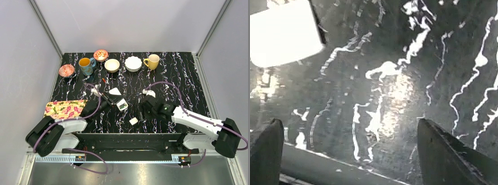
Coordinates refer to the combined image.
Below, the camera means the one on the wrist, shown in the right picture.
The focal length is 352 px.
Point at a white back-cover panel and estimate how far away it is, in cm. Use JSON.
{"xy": [280, 31], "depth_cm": 22.8}
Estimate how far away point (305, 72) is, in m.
0.237
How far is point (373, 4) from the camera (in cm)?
21.4
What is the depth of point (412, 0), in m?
0.209
